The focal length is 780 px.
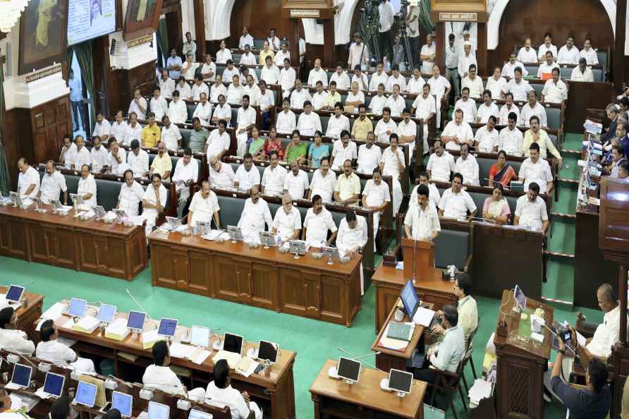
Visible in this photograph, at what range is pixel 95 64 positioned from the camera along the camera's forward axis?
15148mm

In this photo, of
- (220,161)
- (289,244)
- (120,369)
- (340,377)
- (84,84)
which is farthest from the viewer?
(84,84)

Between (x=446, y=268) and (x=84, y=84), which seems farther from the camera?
(x=84, y=84)

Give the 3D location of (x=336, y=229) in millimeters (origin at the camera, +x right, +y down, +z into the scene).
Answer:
(268, 250, 9680)

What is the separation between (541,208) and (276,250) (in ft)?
10.8

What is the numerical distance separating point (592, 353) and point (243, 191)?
546 cm

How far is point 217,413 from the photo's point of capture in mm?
6168

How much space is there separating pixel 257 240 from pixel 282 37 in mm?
11528

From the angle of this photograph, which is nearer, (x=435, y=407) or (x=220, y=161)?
(x=435, y=407)

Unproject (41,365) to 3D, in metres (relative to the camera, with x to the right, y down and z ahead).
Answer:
(-2.43, 1.39, 6.94)

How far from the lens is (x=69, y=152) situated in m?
12.5

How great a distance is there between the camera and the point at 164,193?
1095cm

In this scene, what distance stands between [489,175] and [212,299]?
14.3 ft

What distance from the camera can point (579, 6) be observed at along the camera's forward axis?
1739cm

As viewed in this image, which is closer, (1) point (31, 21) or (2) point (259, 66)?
(1) point (31, 21)

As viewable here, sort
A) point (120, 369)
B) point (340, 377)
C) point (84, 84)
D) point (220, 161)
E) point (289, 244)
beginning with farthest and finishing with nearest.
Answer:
point (84, 84) → point (220, 161) → point (289, 244) → point (120, 369) → point (340, 377)

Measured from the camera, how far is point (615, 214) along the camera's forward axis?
19.7 ft

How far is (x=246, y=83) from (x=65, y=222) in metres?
6.17

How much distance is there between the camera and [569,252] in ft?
34.1

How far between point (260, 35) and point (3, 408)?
50.3 ft

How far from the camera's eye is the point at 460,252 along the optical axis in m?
9.18

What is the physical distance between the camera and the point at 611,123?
12.7 meters

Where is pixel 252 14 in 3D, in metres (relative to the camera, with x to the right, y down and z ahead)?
(-1.60, -5.05, 20.14)
